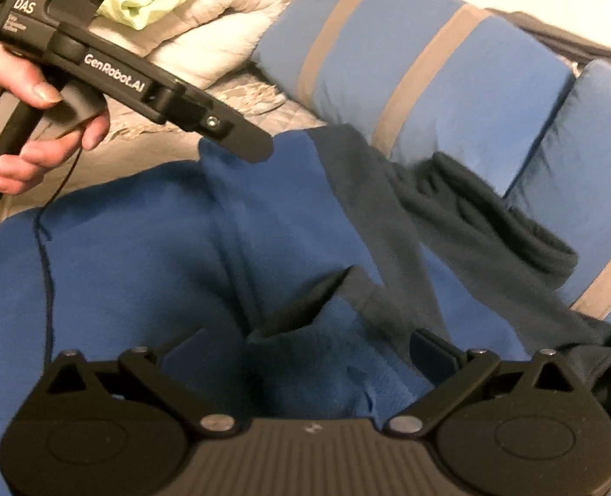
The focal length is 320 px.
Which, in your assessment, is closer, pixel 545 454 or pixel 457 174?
pixel 545 454

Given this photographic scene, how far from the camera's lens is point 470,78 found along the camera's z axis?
37.5 centimetres

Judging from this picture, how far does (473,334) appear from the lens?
0.271 meters

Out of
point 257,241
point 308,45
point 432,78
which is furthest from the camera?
point 308,45

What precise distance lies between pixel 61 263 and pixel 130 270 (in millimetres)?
75

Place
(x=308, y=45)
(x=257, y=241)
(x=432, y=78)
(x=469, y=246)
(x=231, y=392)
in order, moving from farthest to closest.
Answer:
(x=308, y=45)
(x=432, y=78)
(x=469, y=246)
(x=257, y=241)
(x=231, y=392)

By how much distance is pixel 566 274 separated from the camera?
0.923 ft

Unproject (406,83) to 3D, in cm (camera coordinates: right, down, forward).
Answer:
(15.7, -25.9, 43.9)

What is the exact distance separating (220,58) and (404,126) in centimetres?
41.3

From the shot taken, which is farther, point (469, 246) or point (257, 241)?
point (469, 246)

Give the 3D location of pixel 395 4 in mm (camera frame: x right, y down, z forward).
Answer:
(155, -427, 429)

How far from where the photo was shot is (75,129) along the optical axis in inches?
6.31

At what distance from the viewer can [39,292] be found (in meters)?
0.204

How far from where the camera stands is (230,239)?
0.897 feet

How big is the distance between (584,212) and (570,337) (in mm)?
148

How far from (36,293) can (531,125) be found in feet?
1.948

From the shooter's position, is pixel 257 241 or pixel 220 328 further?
pixel 257 241

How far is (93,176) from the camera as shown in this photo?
348mm

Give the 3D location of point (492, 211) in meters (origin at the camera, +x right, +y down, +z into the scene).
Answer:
(0.218, -0.043, 0.329)

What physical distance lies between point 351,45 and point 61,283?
0.562 metres

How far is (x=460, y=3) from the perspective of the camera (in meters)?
0.371

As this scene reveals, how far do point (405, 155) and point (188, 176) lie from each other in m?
0.322

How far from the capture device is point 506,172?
0.367 metres
